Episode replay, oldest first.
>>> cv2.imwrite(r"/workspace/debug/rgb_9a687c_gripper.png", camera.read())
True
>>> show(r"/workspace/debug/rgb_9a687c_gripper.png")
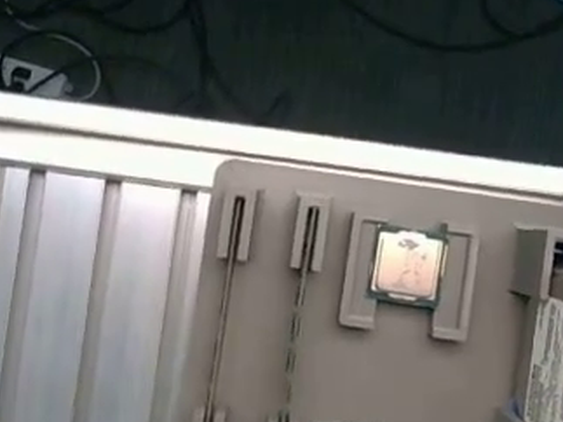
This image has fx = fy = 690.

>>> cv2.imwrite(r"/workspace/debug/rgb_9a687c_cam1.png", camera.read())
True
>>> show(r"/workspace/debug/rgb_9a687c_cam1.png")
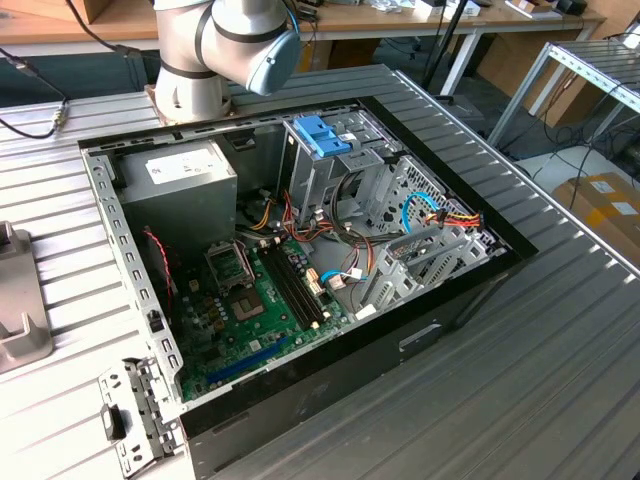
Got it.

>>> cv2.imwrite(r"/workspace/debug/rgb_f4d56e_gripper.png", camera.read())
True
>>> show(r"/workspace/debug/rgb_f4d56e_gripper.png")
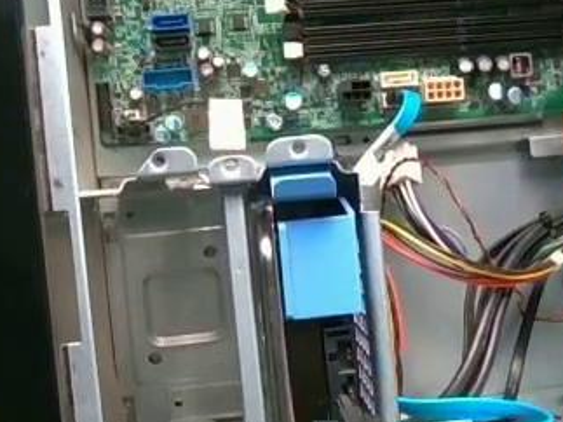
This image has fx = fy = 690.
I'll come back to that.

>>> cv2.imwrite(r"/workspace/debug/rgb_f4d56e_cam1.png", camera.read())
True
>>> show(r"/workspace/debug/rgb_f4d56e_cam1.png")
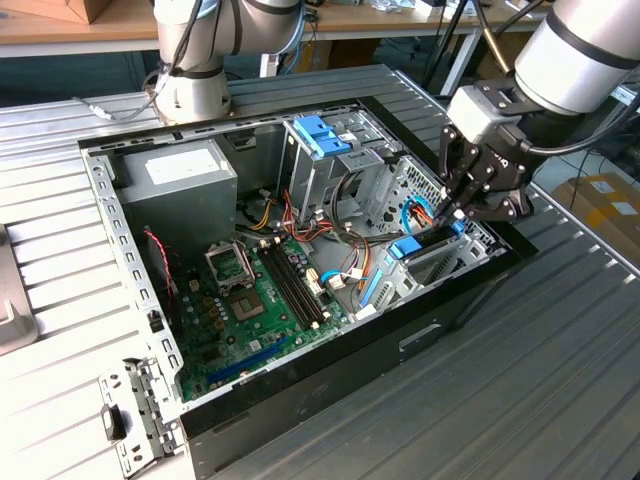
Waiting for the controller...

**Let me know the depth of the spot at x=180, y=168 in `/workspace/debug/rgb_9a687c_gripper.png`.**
365 millimeters

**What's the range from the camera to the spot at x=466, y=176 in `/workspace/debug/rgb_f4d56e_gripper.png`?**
351 millimeters

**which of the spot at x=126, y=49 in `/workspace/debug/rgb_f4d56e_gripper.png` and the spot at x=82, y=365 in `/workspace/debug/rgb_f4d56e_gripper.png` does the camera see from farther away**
the spot at x=126, y=49 in `/workspace/debug/rgb_f4d56e_gripper.png`

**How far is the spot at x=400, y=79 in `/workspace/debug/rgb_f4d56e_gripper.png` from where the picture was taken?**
326 millimeters

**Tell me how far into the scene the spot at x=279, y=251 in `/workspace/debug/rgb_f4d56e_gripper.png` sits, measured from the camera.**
187 millimeters

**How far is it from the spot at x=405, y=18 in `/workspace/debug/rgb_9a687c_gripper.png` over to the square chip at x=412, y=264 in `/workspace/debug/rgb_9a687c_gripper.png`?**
909 millimeters

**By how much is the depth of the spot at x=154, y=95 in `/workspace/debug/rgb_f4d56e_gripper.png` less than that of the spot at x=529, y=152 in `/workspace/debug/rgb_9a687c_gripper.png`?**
838 millimeters

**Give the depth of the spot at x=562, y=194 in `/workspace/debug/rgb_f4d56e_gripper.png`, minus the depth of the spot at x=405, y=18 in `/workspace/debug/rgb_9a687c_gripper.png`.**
-812 millimeters

